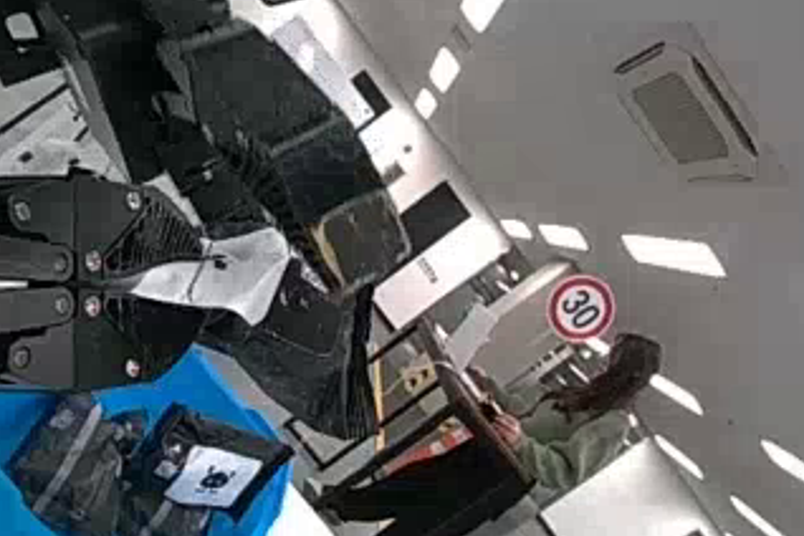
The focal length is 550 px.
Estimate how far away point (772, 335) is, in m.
3.573
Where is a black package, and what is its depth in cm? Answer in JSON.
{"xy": [206, 463], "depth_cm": 44.6}
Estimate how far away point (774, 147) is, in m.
2.498
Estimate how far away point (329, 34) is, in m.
6.338
